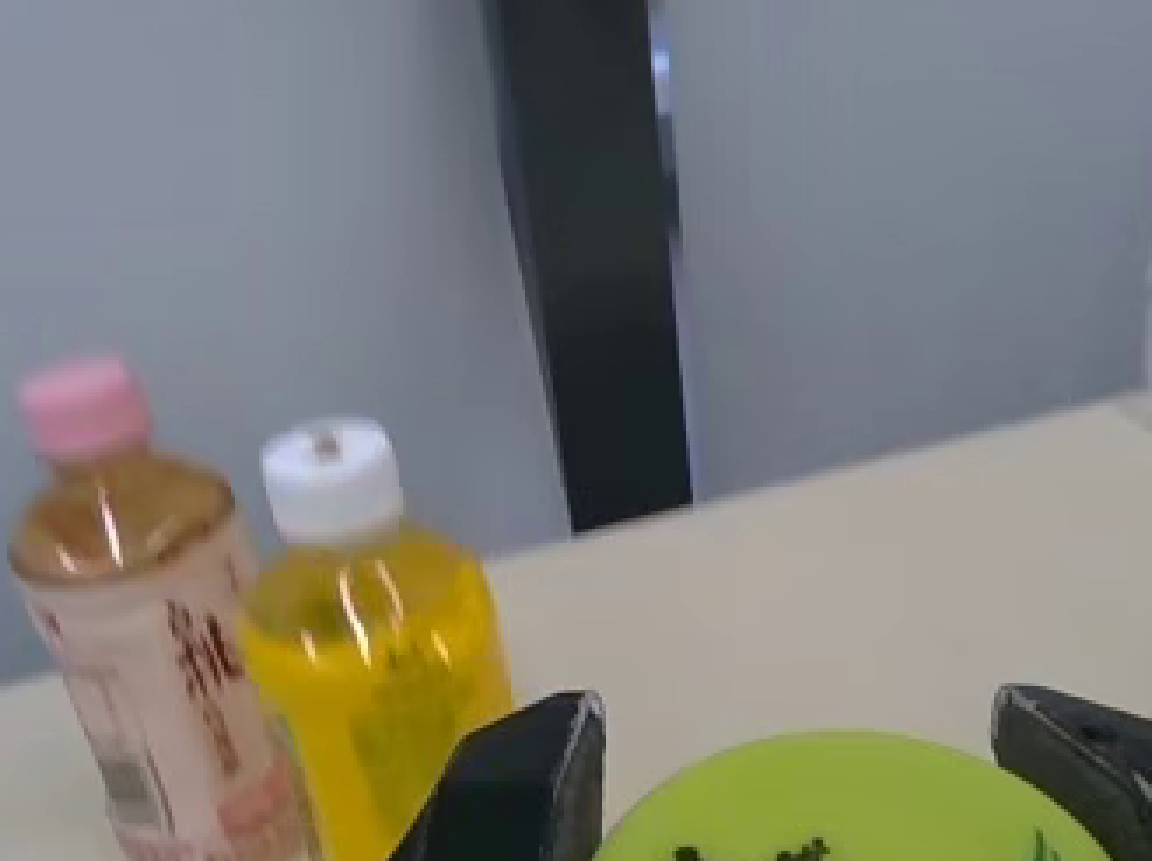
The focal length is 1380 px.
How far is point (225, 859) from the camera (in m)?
0.40
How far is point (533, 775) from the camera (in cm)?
8.0
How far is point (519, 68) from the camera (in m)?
0.61
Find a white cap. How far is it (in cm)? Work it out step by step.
Location: (334, 484)
Opposite edges: (264, 488), (396, 475)
Size in pixels = √((396 − 264)² + (488 − 475)²) = 133 px
Physical size ≈ 2.9 cm
Distance from the camera = focal length × physical size / size in pixels = 1380 × 2.9 / 133 = 30.1 cm
